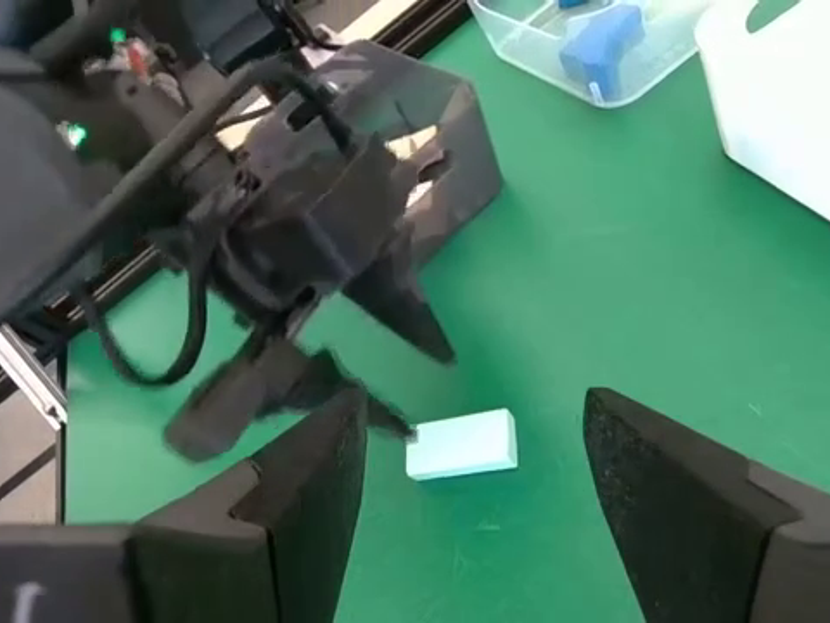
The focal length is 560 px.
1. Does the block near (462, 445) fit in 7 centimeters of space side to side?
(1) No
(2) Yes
(2)
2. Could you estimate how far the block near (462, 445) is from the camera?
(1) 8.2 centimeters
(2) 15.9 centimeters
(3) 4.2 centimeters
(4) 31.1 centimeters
(4)
